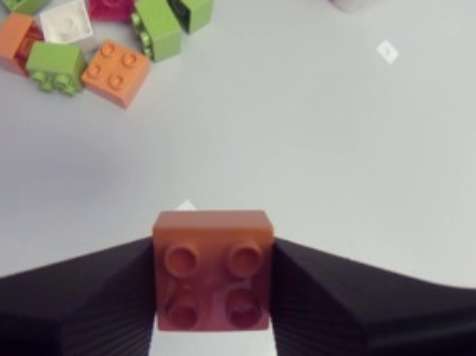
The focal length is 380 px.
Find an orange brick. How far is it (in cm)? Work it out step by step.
Position in the image: (116, 73)
Edges: (103, 96), (129, 49)
Size in the image = sqrt((129 - 103)**2 + (96 - 49)**2) = 54 px
Physical size ~ 3.3 cm
Distance from the camera = focal length * physical size / size in the image = 380 * 3.3 / 54 = 23.2 cm
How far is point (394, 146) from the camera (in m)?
0.251
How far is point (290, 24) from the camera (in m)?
0.267
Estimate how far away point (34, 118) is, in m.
0.231
